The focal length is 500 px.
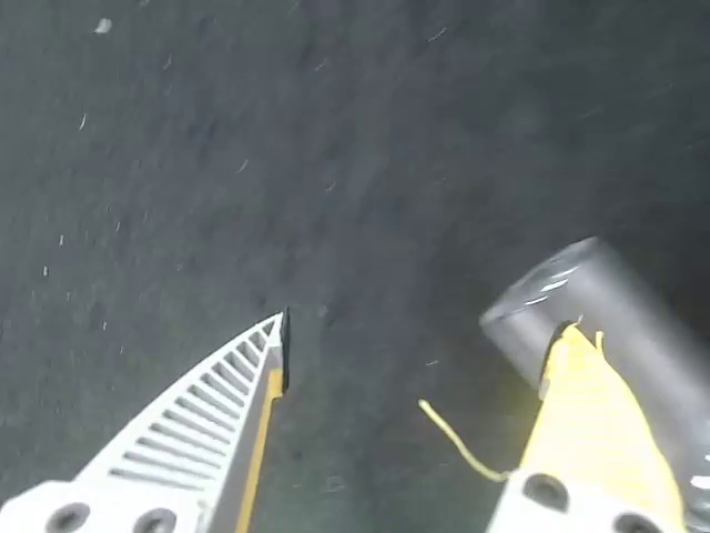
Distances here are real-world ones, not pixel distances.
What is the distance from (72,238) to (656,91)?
237mm

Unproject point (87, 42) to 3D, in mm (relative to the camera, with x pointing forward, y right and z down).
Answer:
(226, -113, -97)

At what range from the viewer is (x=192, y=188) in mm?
212

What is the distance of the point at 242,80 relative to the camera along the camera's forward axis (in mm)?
202

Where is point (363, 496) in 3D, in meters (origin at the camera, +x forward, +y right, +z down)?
(0.190, 0.008, 0.089)

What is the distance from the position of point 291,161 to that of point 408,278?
0.064 metres

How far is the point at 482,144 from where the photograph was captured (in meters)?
0.175

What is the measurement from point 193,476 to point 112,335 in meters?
0.162

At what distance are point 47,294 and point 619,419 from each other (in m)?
0.234

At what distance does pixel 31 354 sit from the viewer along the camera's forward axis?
0.770 ft

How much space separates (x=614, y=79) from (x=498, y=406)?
0.378 feet

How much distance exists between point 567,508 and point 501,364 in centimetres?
10.6

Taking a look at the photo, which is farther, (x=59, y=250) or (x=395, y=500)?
(x=59, y=250)

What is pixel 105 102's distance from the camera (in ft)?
0.735

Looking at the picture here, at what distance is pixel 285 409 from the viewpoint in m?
0.199

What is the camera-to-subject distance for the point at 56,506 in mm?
70

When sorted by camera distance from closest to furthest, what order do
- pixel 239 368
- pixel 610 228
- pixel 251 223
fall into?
1. pixel 239 368
2. pixel 610 228
3. pixel 251 223

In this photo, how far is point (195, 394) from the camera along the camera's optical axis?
0.102 meters

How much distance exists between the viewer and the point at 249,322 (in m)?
0.204

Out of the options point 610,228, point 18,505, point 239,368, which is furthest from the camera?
point 610,228

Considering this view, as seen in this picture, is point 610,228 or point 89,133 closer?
point 610,228

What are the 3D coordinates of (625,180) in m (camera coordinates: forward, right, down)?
(0.164, 0.092, -0.026)

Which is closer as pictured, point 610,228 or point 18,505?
point 18,505
